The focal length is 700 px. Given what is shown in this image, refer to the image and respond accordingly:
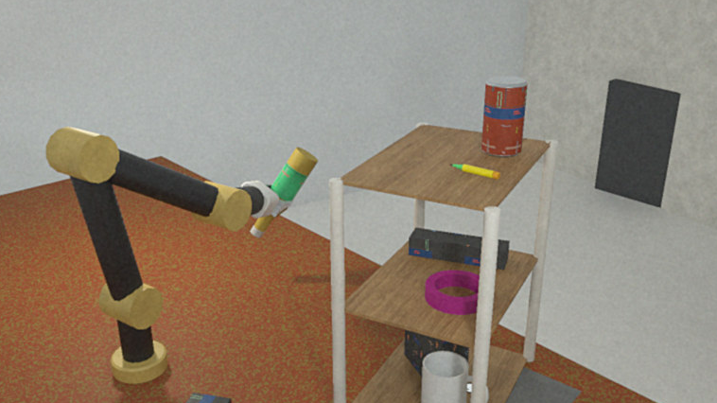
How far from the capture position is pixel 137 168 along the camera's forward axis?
118.8 centimetres

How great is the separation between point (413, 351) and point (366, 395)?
13.3cm

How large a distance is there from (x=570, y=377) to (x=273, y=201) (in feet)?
2.26

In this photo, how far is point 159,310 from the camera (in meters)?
1.32

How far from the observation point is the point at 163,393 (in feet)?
4.27

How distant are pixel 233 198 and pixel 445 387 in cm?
50.9

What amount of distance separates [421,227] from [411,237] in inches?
4.28

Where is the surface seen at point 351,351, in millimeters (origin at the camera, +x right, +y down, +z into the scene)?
(-15, 305, 1426)

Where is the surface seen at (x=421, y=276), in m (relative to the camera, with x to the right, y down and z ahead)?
(0.111, 0.133, 1.243)

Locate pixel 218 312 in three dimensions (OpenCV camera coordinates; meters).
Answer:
(-0.312, 0.249, 1.562)

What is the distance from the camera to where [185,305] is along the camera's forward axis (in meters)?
1.59

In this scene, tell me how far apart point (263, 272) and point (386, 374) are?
506 mm

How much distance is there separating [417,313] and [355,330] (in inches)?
15.44

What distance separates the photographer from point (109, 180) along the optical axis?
1.17 metres

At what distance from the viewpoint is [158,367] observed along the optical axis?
1337mm

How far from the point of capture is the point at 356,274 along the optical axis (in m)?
1.72

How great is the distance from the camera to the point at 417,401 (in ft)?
4.18

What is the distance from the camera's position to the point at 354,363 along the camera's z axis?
1.39 metres
